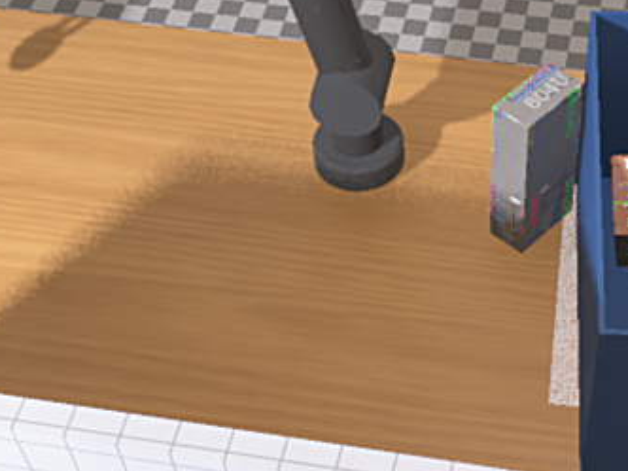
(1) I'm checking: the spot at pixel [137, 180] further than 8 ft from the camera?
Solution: no
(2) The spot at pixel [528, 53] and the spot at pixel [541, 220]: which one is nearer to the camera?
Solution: the spot at pixel [541, 220]
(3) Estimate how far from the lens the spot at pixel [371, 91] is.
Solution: 4.3 ft
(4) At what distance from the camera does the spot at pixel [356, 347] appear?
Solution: 4.2 ft
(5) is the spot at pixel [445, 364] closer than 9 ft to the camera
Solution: yes
